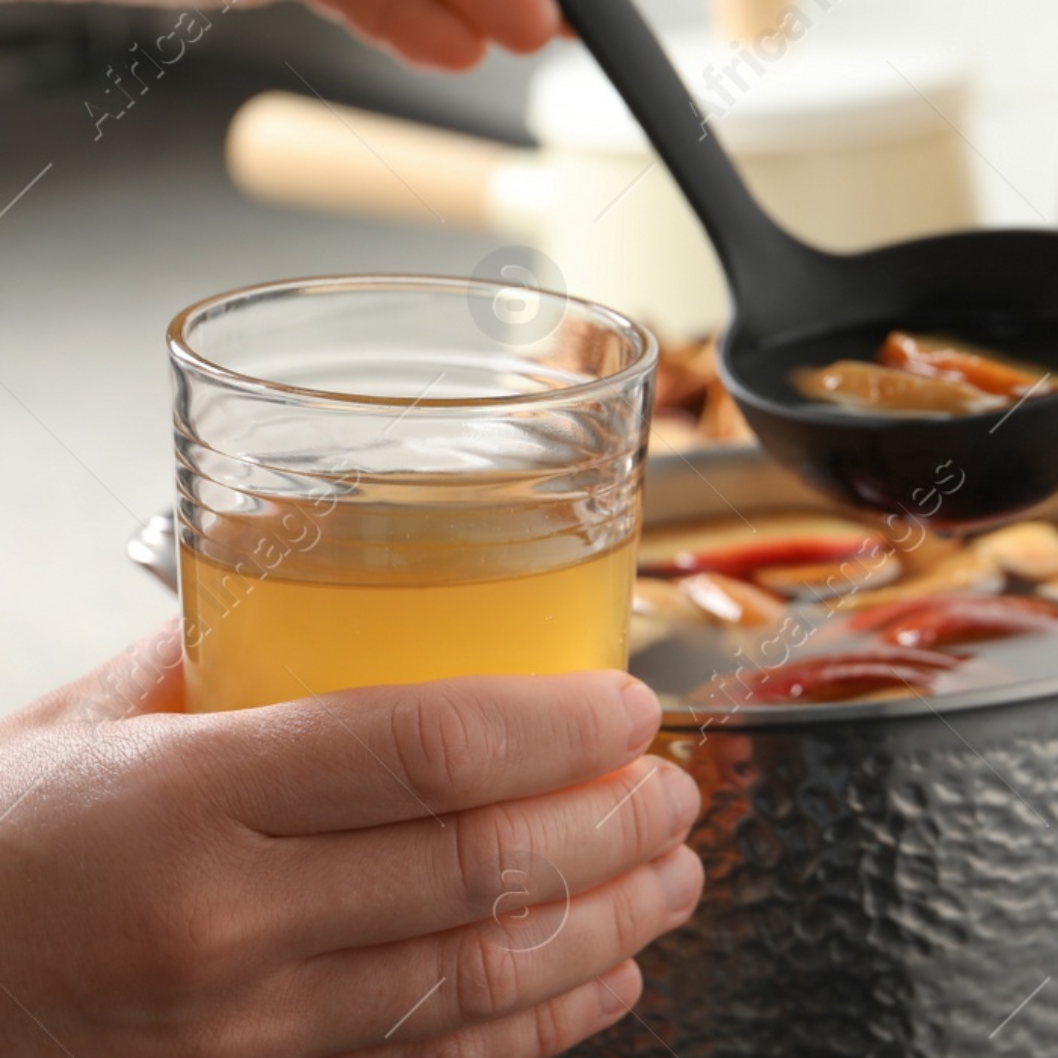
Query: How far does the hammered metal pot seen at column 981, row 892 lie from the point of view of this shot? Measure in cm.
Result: 68.0 cm.
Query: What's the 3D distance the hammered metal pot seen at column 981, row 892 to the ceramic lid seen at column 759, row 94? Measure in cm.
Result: 54.2 cm.
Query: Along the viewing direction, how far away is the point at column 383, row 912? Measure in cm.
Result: 62.0 cm.
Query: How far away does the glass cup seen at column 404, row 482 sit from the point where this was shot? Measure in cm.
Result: 61.6 cm.
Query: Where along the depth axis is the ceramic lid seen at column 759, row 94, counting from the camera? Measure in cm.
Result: 116.9 cm.
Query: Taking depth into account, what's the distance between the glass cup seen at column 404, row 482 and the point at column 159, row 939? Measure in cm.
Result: 9.2 cm.
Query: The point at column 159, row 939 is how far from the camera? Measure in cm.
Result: 60.6 cm.
